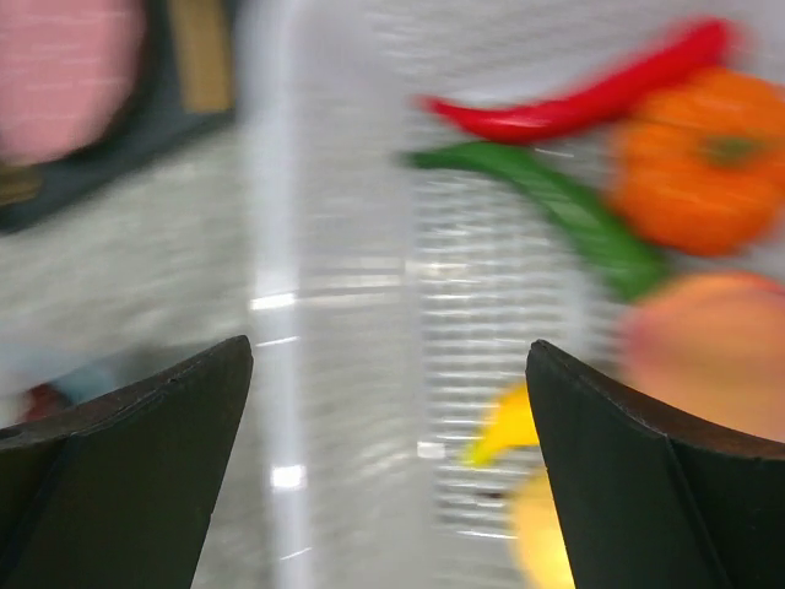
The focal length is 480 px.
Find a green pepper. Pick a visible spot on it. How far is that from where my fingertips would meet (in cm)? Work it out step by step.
Where the fingertips would meet: pixel (384, 351), depth ≈ 14.9 cm
Green pepper: pixel (631, 264), depth ≈ 23.0 cm
Forward = object depth − fingertip depth = 23.0 − 14.9 = 8.1 cm
Right of the fingertips ≈ 11.5 cm
Down from the fingertips ≈ -3.2 cm
Distance = √(forward² + right² + down²) = √(8.1² + 11.5² + (-3.2)²) = 14.4 cm
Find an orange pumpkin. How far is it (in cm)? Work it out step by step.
Location: (702, 146)
Edges: (691, 253), (710, 68)
Apparent span = √((710 − 691)² + (253 − 68)²) = 186 px
Actual span ≈ 7.9 cm
Depth = focal length × actual span / apparent span = 480 × 7.9 / 186 = 20.4 cm
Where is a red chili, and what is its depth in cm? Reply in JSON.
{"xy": [699, 43], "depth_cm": 22.0}
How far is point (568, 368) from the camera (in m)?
0.115
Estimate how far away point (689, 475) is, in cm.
6.3
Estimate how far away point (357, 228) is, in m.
0.319
